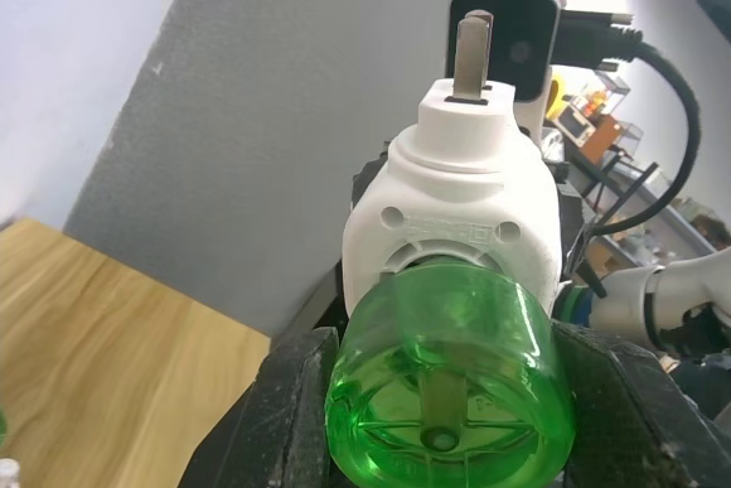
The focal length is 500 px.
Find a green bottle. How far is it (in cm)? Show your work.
Pixel: (449, 404)
Opposite edges: (330, 388), (566, 388)
Apparent span = 566 - 330 = 236 px
Physical span ~ 3.9 cm
Depth = focal length * physical span / apparent span = 500 * 3.9 / 236 = 8.3 cm
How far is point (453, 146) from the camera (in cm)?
10.0
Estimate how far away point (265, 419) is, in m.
0.066
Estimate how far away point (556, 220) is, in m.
0.111
